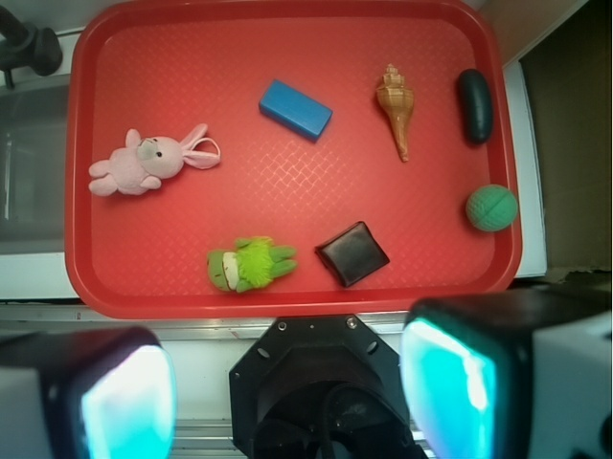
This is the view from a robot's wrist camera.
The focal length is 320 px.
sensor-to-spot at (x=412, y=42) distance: 30.4 cm
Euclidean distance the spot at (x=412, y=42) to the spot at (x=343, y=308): 26.9 cm
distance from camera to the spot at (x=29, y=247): 28.9 cm
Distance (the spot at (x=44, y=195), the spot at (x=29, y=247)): 5.2 cm
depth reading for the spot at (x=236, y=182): 29.0 cm
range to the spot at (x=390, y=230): 29.0 cm
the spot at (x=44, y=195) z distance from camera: 29.1 cm
